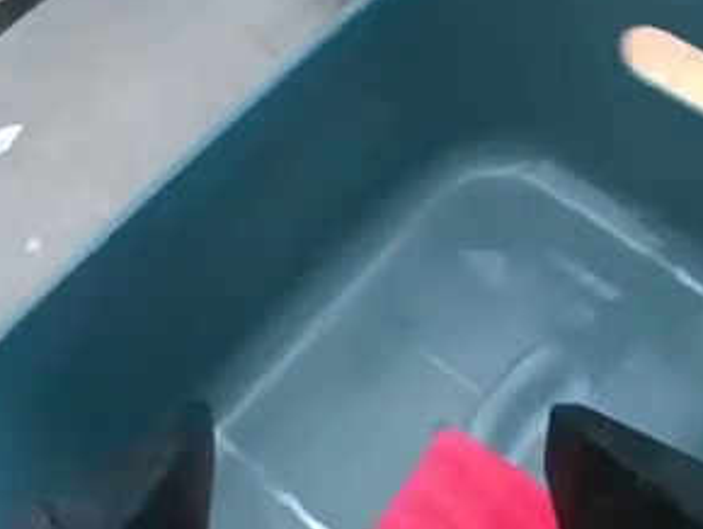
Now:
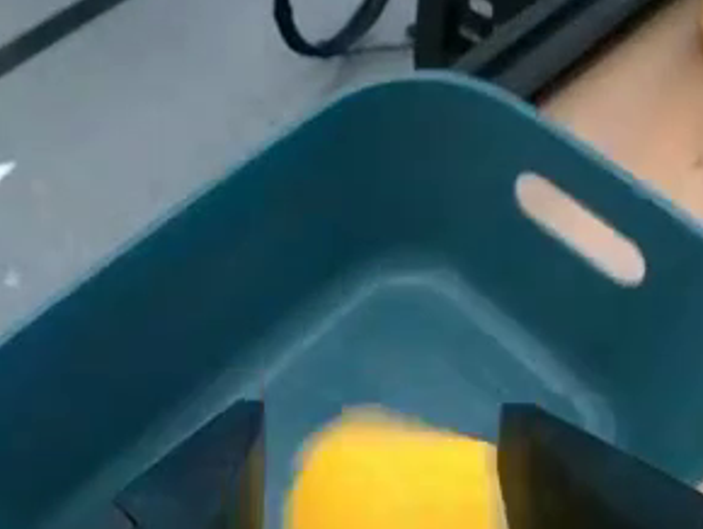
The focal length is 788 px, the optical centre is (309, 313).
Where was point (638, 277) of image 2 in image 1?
out of view
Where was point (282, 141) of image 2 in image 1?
[355, 11]
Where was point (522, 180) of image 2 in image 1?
[630, 37]
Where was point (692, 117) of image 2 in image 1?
out of view
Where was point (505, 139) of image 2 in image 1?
out of view
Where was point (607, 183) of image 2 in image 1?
out of view
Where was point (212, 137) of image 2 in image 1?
[218, 77]
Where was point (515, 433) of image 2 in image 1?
on the gripper
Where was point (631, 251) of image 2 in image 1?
out of view
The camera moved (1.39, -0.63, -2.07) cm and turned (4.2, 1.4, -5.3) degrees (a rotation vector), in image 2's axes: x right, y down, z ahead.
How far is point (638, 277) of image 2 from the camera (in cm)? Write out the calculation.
In image 1: out of view, so can't triangulate
Estimated depth ≈ 16.2 cm
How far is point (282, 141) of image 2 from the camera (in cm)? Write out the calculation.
In image 1: (355, 11)
Lens distortion: small
Corrected for the turn = (355, 11) rotated by (-4.2, -1.4, 5.3) degrees = (359, 80)
Disparity in x = 359 - 282 = 77 px
Pixels from centre = 359 - 309 = 50 px
Depth = (focal length * move right - pixels from centre * move ahead) / disparity = (788 * 1.39 - 50 * (-2.07)) / 77 = (1095.32 - (-103.5)) / 77 = 1198.82 / 77 = 15.6 cm
